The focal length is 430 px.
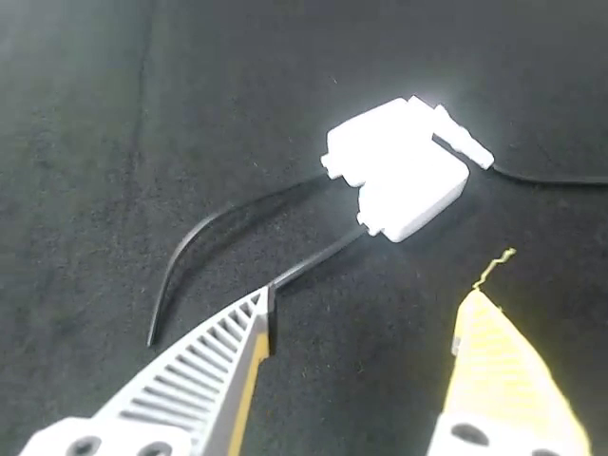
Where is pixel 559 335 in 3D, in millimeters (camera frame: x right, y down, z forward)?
(118, 50, 192)

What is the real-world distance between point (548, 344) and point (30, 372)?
233 millimetres

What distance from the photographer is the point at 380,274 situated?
0.21 metres

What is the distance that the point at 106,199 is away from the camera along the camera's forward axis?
0.798 ft

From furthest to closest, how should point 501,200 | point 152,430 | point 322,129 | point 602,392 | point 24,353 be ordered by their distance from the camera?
point 322,129, point 501,200, point 24,353, point 602,392, point 152,430

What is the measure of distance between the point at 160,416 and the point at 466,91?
0.26 m

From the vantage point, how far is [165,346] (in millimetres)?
199

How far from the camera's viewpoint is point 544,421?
79mm

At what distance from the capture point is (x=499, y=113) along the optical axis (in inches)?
10.22

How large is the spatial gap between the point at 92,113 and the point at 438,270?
0.23m

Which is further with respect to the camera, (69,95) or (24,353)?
(69,95)

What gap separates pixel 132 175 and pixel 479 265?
0.637ft

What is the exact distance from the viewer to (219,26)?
31.5cm

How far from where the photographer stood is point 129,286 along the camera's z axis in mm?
216

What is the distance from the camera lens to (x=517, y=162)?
0.24 metres

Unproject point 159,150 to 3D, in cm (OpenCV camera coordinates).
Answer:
(-8.1, -4.4, 25.9)

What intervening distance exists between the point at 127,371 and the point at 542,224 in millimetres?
213

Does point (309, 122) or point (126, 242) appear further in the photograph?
point (309, 122)

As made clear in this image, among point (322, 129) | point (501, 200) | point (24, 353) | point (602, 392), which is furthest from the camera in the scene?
point (322, 129)

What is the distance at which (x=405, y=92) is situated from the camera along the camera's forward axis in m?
0.27

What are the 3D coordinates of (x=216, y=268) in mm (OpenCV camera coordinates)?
(-39, 23, 218)
